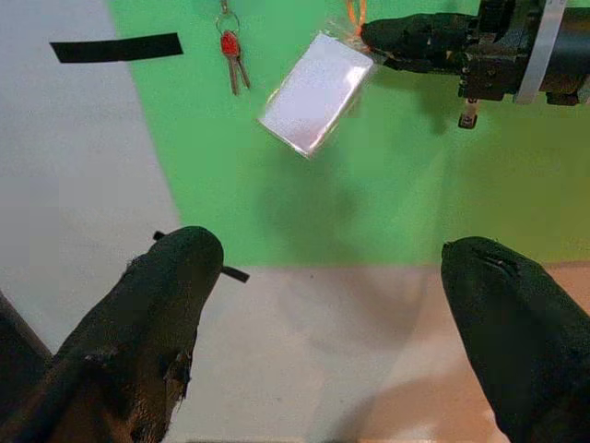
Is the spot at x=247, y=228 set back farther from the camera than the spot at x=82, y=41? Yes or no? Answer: yes
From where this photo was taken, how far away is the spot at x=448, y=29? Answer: 226mm
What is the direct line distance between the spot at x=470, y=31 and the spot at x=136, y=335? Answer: 241mm
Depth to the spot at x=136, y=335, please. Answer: 62mm
